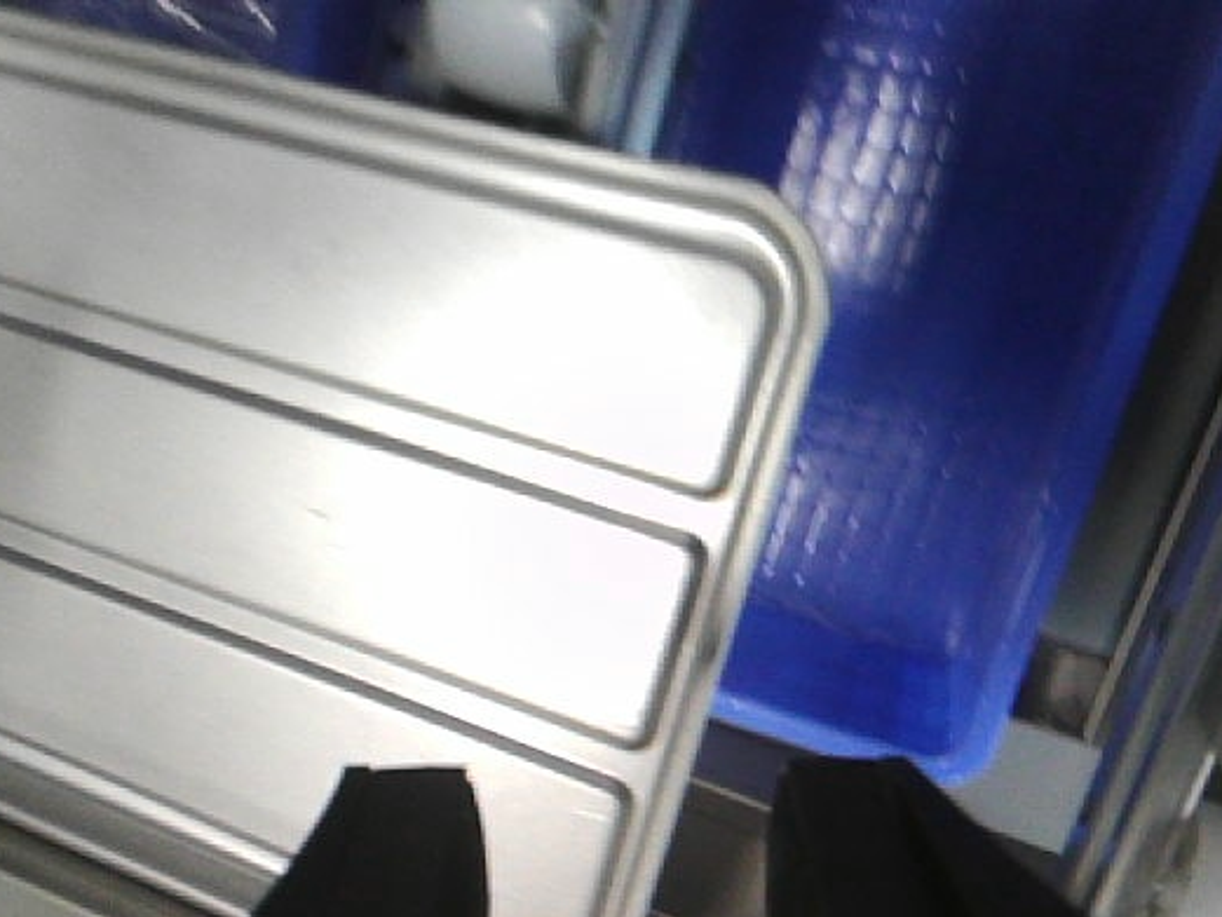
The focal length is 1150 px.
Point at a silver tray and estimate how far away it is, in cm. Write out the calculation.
Location: (313, 432)
Edge pixels: (173, 889), (355, 98)
Size in the image = √((355 − 173)² + (889 − 98)²) = 812 px
Physical size ≈ 13.2 cm
Depth = focal length × physical size ÷ size in the image = 1150 × 13.2 ÷ 812 = 18.7 cm
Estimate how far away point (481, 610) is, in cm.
17.7
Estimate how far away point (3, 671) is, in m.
0.20
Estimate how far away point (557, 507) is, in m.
0.17
